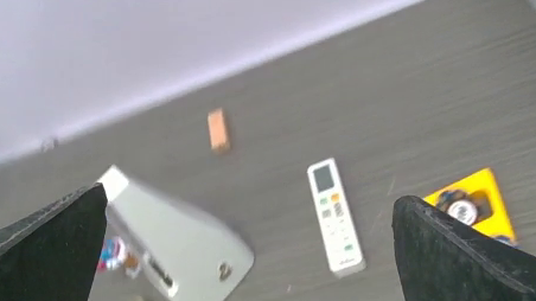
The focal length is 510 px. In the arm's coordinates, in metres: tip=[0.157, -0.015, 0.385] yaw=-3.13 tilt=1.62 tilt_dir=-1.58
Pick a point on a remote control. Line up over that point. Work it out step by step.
Remote control: pixel (343, 248)
Spot straight below the gripper: below the image
Gap right in the image ~ -0.071 m
Gap up in the image ~ 0.203 m
Image right, in the arm's axes = (cos(yaw), sin(yaw)) = (cos(-3.13), sin(-3.13)) = (-1.000, -0.012)
Image up, in the arm's axes = (-sin(yaw), cos(yaw)) = (0.012, -1.000)
Move = gap right * image right + gap up * image up = -0.071 * (-1.000, -0.012) + 0.203 * (0.012, -1.000) = (0.073, -0.202) m
New position = tip + move = (0.157, -0.015) + (0.073, -0.202) = (0.230, -0.217) m
Distance to move = sqrt(0.073**2 + (-0.202)**2) = 0.215 m
Lined up before the move (within 0.02 m)? 0.215 >= 0.02, so no
